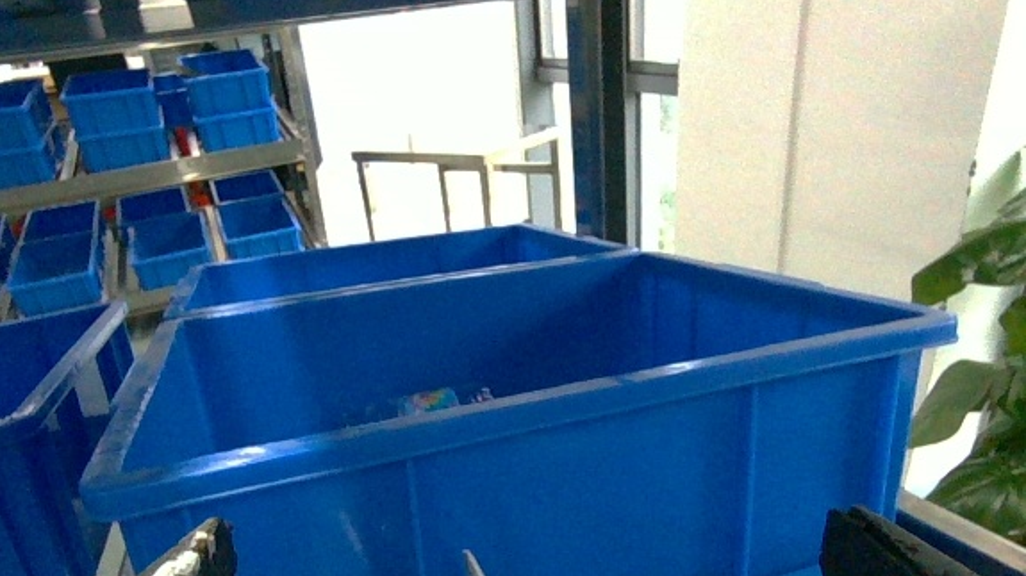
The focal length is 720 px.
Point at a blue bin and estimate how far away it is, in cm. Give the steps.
Position in the image: (678, 423)
Endpoints: (135, 562), (949, 316)
Span in pixels = √((949 - 135)² + (562 - 316)²) = 850 px
Physical span ≈ 45.4 cm
Distance = focal length · physical span / span in pixels = 720 · 45.4 / 850 = 38.5 cm
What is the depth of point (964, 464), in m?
1.091
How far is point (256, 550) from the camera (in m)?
0.322
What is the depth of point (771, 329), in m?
0.556
